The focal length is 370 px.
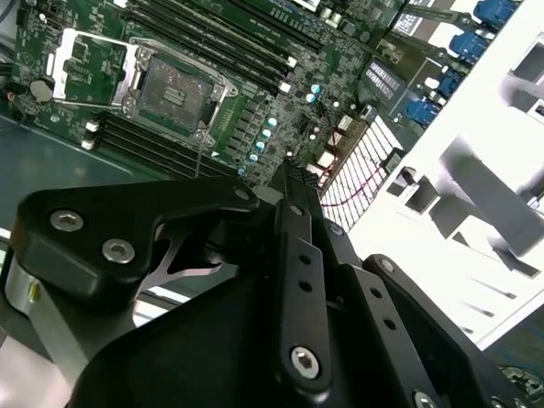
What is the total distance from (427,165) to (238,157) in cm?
20.4

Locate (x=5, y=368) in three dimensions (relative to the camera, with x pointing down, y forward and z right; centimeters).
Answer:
(16.9, 36.4, -27.4)

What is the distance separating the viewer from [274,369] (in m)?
0.060

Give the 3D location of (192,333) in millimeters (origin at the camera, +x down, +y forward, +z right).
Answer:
(24, 66, -15)

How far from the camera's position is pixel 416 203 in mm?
378

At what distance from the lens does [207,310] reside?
0.240ft

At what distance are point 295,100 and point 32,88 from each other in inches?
9.62

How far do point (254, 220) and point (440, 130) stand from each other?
0.134 meters

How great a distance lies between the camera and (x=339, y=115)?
34.1cm

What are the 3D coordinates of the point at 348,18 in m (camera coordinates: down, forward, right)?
(-0.153, 0.302, 0.063)

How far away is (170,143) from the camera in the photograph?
14.17 inches

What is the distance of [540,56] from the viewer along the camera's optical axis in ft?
0.989

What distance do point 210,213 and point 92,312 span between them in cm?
4.0

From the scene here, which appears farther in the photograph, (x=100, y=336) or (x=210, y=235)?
(x=210, y=235)

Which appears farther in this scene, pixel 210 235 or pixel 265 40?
pixel 265 40

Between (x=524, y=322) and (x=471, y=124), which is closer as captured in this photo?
(x=471, y=124)

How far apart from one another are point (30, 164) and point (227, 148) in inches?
6.94

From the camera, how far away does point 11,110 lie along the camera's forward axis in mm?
347

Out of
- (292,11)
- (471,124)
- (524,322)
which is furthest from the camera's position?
(524,322)

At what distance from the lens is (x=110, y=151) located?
365 millimetres

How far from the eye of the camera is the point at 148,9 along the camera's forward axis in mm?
298

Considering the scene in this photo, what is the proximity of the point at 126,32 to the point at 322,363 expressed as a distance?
332mm

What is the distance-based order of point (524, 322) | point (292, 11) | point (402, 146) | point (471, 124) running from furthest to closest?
1. point (524, 322)
2. point (471, 124)
3. point (292, 11)
4. point (402, 146)
